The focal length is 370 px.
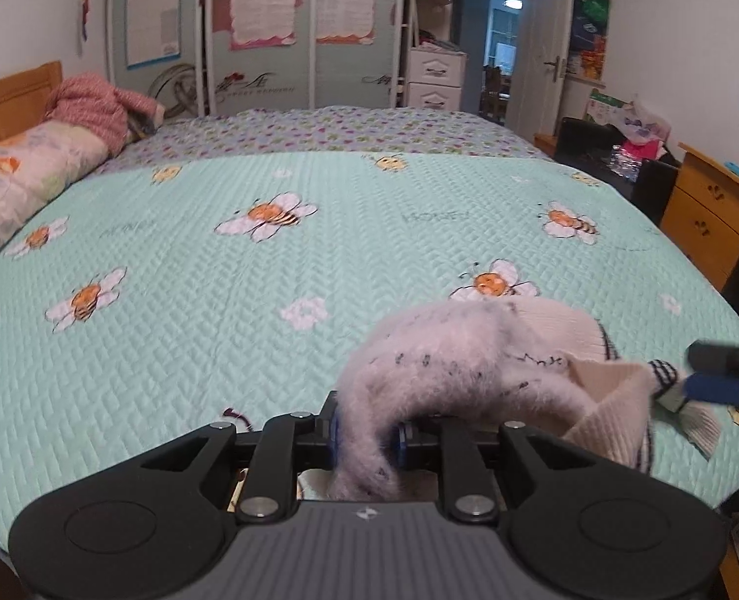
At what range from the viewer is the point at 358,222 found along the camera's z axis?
587 mm

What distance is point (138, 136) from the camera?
118.2 cm

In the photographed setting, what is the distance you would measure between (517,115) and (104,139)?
3128 mm

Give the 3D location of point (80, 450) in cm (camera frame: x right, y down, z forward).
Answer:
(-26.7, 13.7, 23.6)

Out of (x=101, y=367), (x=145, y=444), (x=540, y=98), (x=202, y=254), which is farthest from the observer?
(x=540, y=98)

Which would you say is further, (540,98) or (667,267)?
(540,98)

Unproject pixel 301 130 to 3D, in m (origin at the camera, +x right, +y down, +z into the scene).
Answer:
(-0.224, -0.568, 1.116)

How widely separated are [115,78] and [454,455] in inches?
116.09

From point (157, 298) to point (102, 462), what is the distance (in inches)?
9.29

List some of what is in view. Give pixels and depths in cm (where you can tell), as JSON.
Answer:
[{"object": "striped cuff", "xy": [665, 374]}, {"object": "mint bee-print quilt", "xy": [225, 322], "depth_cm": 38.7}, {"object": "cream sweater", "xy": [476, 356]}]

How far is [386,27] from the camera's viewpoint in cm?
193.3

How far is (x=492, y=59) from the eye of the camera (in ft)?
13.028

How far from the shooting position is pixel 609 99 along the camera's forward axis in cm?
162.7

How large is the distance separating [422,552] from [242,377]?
0.311 m

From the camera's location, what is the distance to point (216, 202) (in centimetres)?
64.7

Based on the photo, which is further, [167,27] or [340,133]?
[167,27]

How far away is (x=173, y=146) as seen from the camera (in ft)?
3.465

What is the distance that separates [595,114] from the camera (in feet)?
5.749
